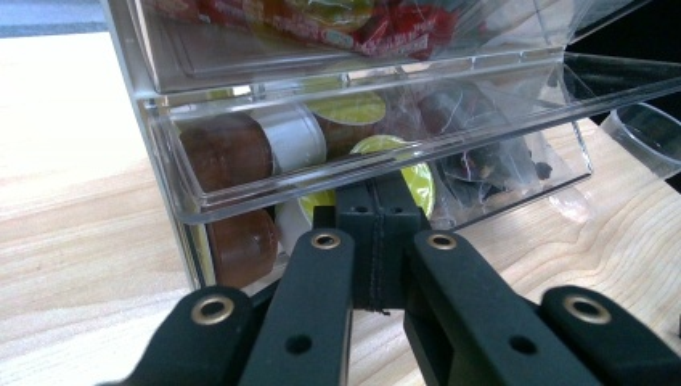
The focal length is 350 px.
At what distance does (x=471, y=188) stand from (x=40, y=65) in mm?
363

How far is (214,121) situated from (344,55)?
0.07m

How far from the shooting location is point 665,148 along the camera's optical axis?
0.27 meters

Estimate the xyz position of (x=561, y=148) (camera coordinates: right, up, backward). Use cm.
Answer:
(15.9, 3.2, -25.0)

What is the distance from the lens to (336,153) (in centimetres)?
19.7

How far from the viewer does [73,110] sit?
0.900ft

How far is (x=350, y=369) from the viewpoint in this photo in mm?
206

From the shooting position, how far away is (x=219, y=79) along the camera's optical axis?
0.14m

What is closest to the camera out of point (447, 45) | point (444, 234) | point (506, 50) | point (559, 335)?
point (559, 335)

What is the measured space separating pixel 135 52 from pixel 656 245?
1.411 feet

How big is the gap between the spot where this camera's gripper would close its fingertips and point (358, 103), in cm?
9.9

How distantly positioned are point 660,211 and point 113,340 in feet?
1.59

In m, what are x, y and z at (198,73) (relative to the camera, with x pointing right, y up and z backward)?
(-0.056, 0.047, -0.137)

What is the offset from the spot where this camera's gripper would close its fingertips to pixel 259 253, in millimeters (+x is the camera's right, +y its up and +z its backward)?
(-41, -32, -49)

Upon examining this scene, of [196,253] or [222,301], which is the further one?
[196,253]

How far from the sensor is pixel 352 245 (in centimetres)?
7.6

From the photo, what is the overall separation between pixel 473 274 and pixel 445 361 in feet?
0.06

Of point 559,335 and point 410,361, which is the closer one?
point 559,335

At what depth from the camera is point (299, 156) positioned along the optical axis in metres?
0.19

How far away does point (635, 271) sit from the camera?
0.30 meters

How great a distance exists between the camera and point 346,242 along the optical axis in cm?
7.8

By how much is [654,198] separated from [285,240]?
40.3 cm

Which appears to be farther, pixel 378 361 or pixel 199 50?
pixel 378 361

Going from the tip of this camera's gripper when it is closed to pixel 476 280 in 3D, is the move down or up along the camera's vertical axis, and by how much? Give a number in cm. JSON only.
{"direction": "down", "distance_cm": 2.1}

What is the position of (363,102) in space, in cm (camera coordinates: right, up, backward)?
(1.3, 5.1, -19.7)

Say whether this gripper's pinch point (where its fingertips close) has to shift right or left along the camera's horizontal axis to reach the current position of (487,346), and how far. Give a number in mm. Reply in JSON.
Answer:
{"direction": "right", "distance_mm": 16}

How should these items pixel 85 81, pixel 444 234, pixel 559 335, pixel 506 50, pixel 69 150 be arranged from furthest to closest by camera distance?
1. pixel 85 81
2. pixel 69 150
3. pixel 506 50
4. pixel 444 234
5. pixel 559 335
